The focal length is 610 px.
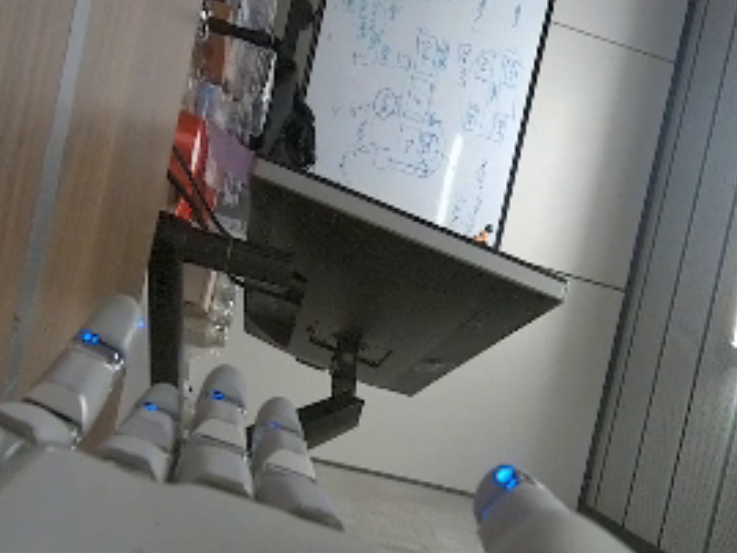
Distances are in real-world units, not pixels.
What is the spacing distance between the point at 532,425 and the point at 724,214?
93.1 centimetres

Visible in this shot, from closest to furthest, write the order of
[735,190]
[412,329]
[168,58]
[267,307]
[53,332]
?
[53,332] → [168,58] → [412,329] → [267,307] → [735,190]

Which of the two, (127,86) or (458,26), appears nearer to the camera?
(127,86)

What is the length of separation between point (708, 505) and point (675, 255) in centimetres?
81.7

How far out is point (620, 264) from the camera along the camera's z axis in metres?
2.44

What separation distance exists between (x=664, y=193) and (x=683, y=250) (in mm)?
282

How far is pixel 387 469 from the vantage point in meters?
2.25

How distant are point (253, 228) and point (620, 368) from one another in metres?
1.97

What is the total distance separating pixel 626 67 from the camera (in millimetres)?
2492

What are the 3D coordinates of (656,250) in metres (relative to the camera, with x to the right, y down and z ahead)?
(1.067, -0.078, 2.342)

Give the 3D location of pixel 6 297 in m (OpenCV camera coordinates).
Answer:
(-0.156, 0.009, 0.254)

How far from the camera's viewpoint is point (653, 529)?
196.5 cm

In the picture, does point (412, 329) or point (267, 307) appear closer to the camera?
point (412, 329)

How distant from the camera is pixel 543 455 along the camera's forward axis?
234.9 cm

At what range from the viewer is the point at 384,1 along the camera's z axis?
208.1 centimetres

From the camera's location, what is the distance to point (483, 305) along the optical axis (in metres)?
0.74

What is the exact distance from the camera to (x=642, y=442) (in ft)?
6.96

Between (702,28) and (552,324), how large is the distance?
1.17 meters

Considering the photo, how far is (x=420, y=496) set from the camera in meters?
2.11

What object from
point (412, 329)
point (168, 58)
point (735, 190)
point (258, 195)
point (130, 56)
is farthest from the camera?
point (735, 190)

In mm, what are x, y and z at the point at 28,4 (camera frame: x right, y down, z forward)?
(-126, -92, 228)

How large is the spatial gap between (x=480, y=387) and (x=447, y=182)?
2.447ft

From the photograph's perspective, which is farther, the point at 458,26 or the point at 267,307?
the point at 458,26
